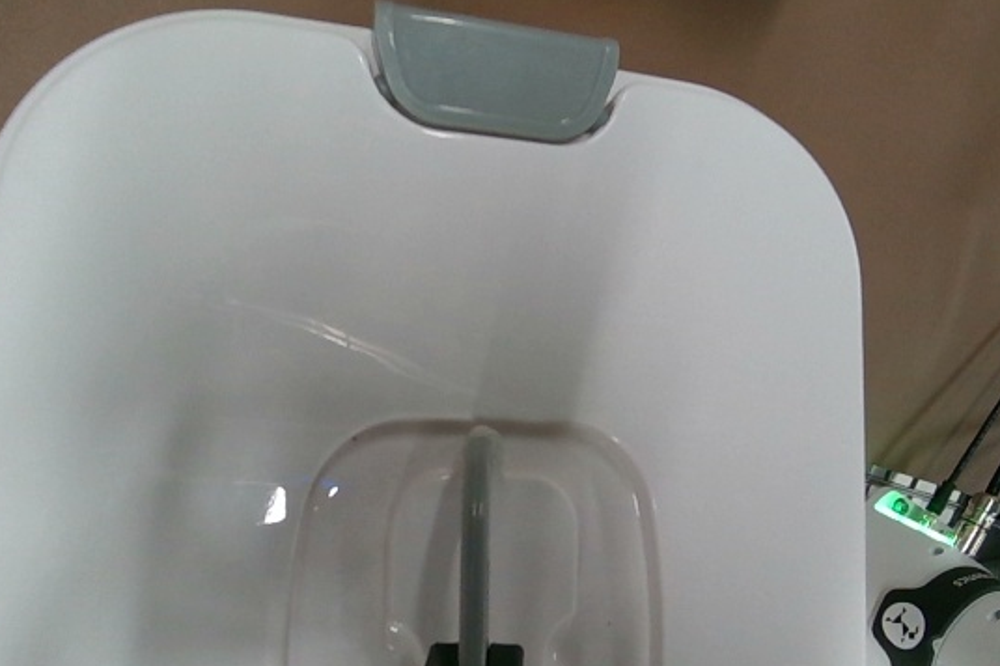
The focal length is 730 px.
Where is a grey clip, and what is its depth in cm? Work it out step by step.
Location: (461, 71)
Endpoints: (378, 59), (606, 97)
Apparent size = √((606 - 378)² + (97 - 59)²) = 231 px
Actual size ≈ 5.4 cm
Depth = focal length · actual size / apparent size = 730 · 5.4 / 231 = 17.1 cm
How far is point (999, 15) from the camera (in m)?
0.608
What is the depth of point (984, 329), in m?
0.709
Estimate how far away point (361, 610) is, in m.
0.190
